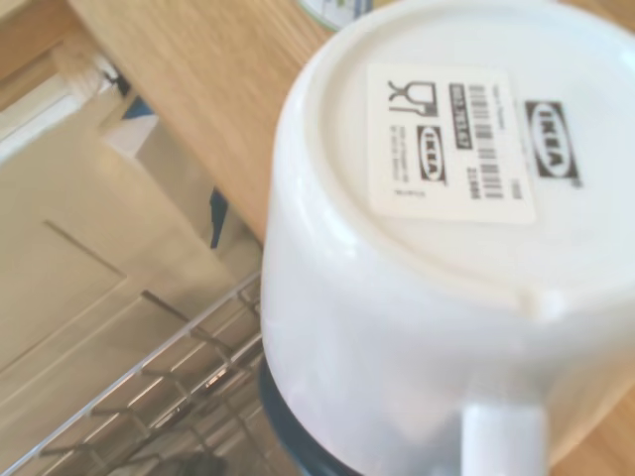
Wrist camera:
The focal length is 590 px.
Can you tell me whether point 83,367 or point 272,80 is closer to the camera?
point 272,80
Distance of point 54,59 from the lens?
approx. 26 cm
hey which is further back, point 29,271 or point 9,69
point 29,271
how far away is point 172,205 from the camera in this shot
approx. 33 cm
